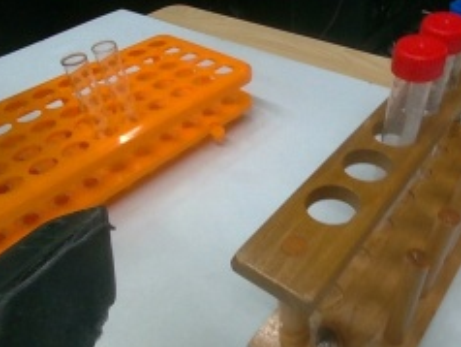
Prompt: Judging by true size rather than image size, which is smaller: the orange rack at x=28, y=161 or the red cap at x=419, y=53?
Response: the red cap

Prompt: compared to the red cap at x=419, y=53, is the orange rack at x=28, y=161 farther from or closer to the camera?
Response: farther

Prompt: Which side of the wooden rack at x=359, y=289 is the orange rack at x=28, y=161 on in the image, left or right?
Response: left

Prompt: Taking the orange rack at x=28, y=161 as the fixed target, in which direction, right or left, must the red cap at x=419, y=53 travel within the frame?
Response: left

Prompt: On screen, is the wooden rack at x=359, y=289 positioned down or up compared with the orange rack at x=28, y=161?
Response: down

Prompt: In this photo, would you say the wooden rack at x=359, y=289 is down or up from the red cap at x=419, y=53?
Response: down

